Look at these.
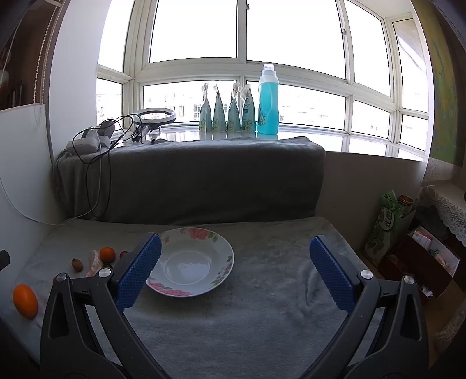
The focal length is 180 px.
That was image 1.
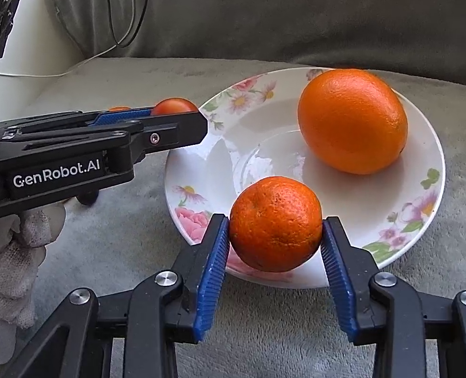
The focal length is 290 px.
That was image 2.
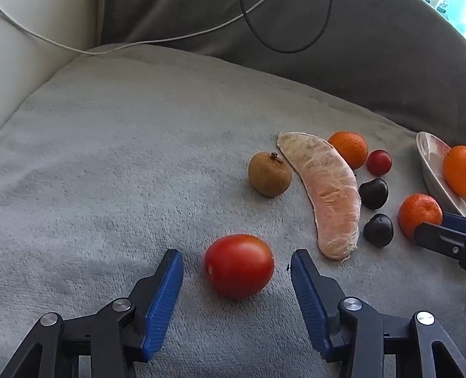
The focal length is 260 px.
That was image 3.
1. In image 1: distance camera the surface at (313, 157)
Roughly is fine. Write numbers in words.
forty-three centimetres
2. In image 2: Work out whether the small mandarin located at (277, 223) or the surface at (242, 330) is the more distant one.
the surface at (242, 330)
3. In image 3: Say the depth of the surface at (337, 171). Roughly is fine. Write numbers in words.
eighteen centimetres
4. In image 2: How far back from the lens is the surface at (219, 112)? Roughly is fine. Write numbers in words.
twenty-two centimetres
